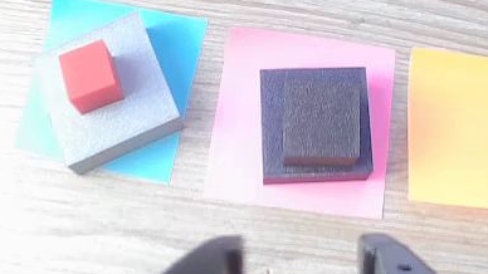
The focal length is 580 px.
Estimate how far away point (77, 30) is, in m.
0.361
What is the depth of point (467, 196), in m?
0.328
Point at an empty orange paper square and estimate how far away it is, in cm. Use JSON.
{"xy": [487, 130], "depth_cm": 34.3}
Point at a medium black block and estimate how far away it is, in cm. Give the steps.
Pixel: (274, 128)
Edges: (314, 69), (318, 180)
Size in pixels = sqrt((318 - 314)**2 + (180 - 69)**2) = 111 px
True size ~ 6.4 cm
Distance = focal length * true size / size in pixels = 580 * 6.4 / 111 = 33.4 cm
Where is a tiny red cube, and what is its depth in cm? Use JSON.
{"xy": [92, 76], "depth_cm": 30.6}
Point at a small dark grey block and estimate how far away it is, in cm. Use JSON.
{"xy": [322, 121], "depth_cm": 31.2}
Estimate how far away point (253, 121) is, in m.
0.346
